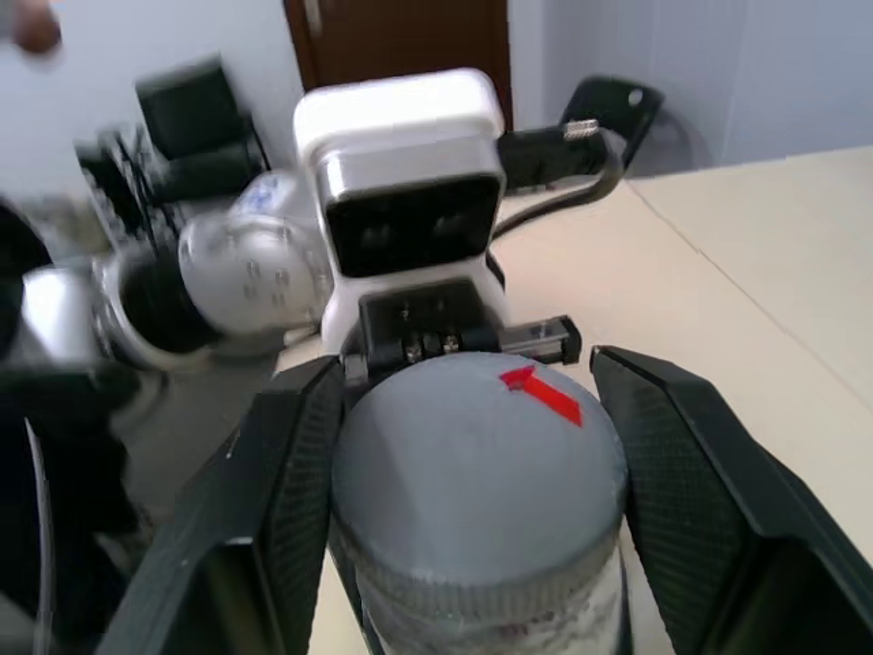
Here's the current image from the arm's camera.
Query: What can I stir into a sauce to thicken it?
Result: A cornstarch slurry
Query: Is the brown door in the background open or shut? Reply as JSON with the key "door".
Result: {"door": "shut"}
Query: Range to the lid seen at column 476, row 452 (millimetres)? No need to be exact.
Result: approx. 82 mm
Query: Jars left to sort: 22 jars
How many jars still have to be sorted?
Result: There are 22 jars left to sort.
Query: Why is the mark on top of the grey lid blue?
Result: The mark on the grey lid is actually red, not blue.
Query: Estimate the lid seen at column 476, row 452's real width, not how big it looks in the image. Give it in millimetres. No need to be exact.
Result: approx. 44 mm
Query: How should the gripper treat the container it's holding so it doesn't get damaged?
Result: Hold it by the sides with a gentle, even grip and avoid squeezing hard enough to crush or tip it.
